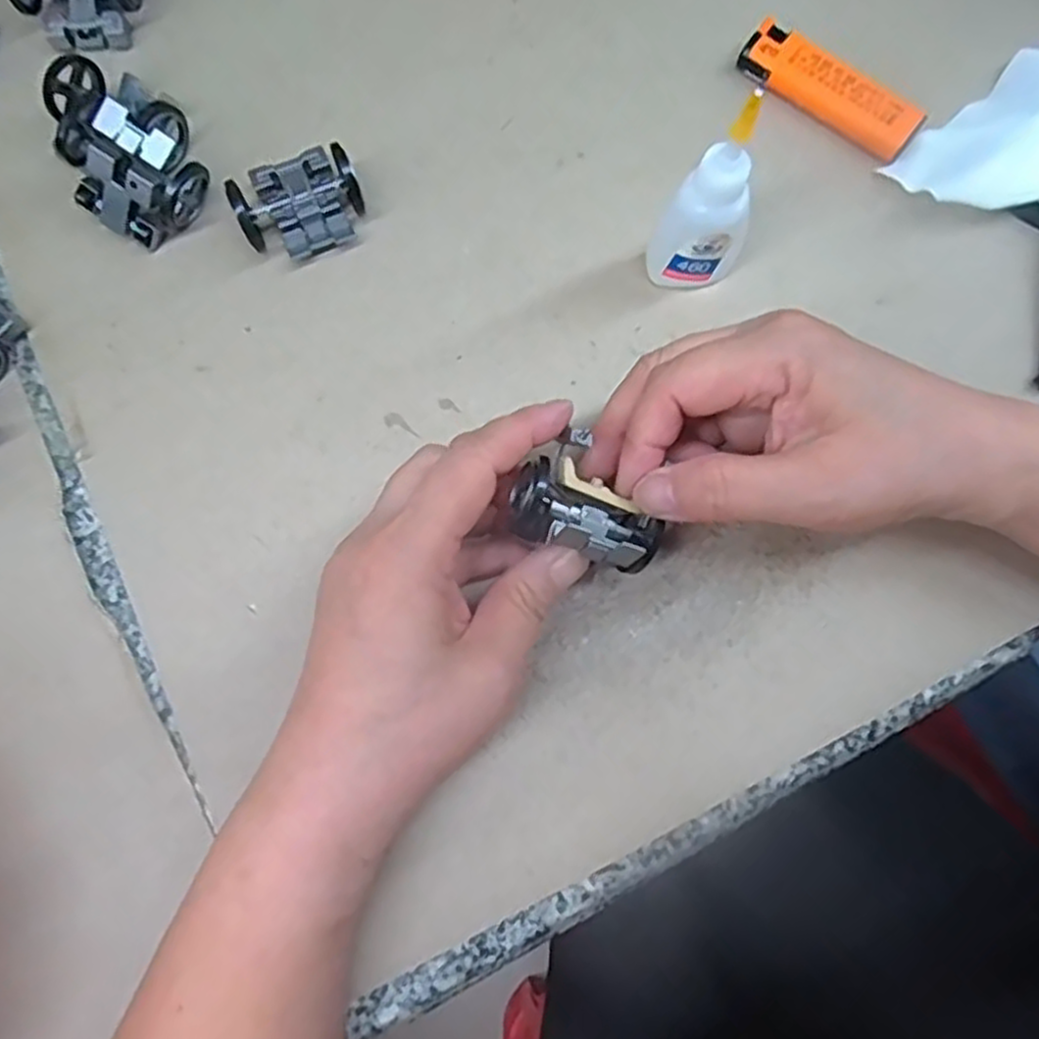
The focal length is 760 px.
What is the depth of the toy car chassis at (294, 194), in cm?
30.1
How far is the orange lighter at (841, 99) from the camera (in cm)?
32.3
